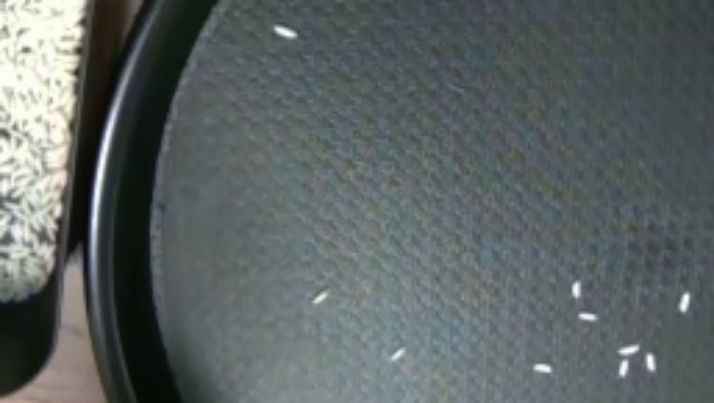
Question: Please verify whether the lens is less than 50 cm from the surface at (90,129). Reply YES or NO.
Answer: YES.

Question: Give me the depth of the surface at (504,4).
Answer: 25.7 cm.

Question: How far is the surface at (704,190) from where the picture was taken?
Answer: 28.7 cm.

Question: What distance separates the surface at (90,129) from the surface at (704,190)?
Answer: 19.1 cm.

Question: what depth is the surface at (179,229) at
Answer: 27.5 cm.

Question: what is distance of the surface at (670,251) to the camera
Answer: 29.5 cm.

